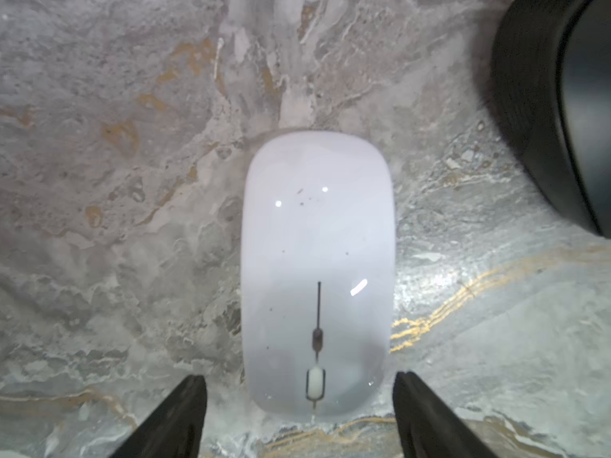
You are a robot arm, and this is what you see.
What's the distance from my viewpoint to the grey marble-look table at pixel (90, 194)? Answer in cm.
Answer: The camera is 11.1 centimetres from the grey marble-look table at pixel (90, 194).
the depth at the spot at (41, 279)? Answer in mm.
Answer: 114 millimetres from the camera.
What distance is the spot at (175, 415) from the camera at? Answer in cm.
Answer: The camera is 6.9 centimetres from the spot at (175, 415).
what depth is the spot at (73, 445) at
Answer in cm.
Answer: The spot at (73, 445) sits about 12.3 centimetres away.
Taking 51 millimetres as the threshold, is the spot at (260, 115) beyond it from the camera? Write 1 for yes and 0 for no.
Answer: 1
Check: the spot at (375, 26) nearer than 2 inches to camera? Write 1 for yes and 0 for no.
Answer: 0
